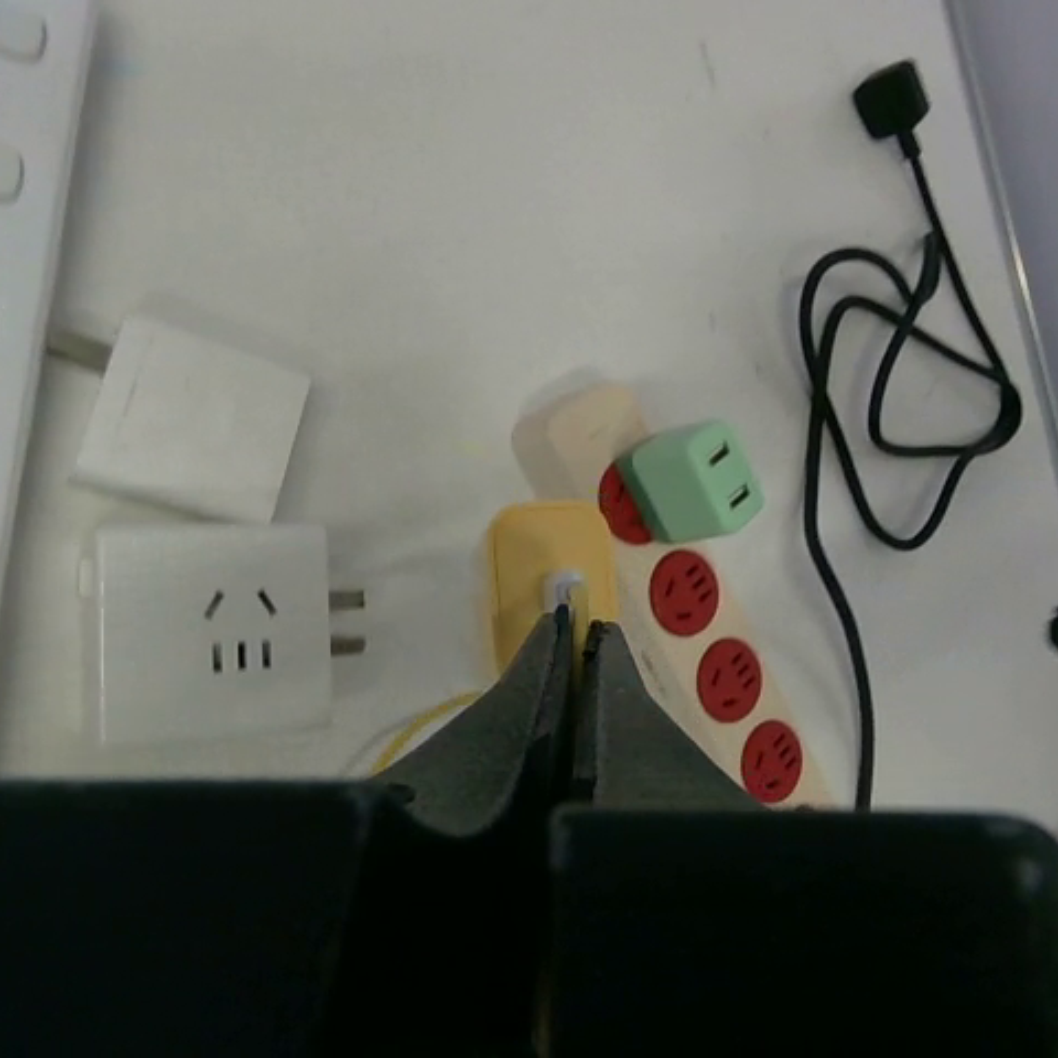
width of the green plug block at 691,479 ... 4.7 centimetres.
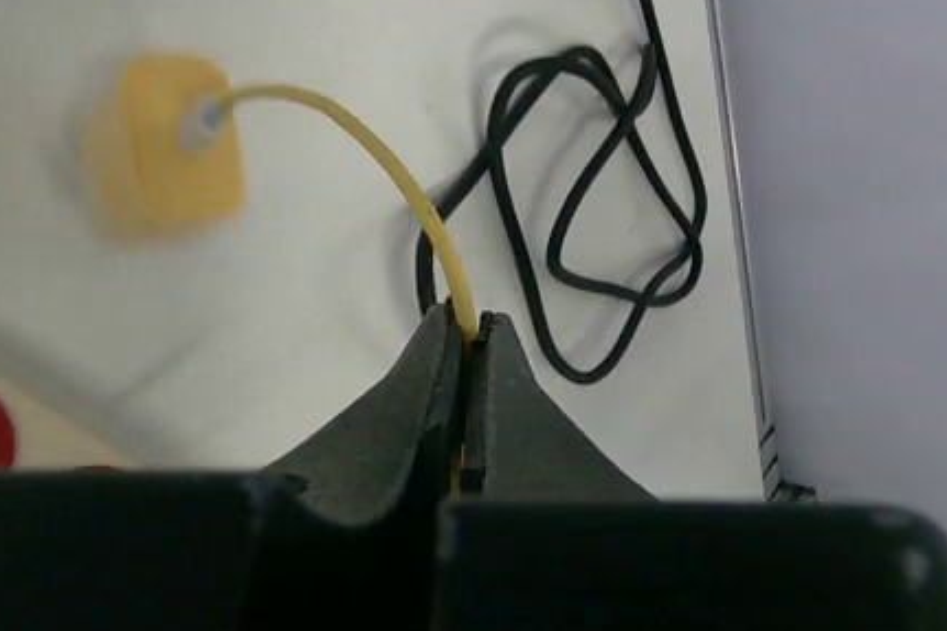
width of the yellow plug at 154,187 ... 5.0 centimetres.
